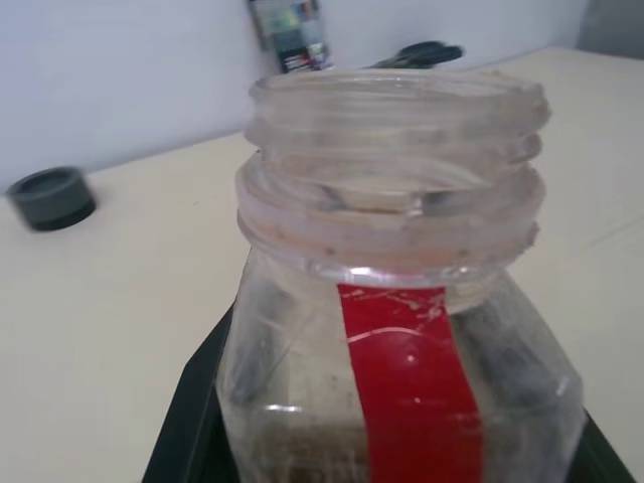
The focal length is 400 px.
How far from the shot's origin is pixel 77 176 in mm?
370

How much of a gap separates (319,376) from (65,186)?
364 mm

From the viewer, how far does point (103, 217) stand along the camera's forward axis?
374 mm

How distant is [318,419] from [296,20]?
0.47 meters

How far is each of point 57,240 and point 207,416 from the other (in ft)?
1.19

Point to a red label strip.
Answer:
(408, 386)

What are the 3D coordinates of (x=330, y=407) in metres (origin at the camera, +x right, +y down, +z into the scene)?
(0.001, 0.033, 0.081)

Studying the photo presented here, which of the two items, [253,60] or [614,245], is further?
[253,60]

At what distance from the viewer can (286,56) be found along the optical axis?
0.45 metres

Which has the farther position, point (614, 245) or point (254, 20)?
point (254, 20)

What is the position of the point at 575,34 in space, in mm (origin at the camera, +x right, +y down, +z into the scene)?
(502, -421, 782)

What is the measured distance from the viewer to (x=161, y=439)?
0.202 ft

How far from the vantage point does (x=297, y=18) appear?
451 mm

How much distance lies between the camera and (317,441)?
0.240ft

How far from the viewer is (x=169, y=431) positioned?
6.3 cm

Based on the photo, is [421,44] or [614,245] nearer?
[614,245]

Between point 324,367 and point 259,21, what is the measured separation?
18.48 inches

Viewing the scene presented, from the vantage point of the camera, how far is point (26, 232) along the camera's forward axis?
36.5 centimetres
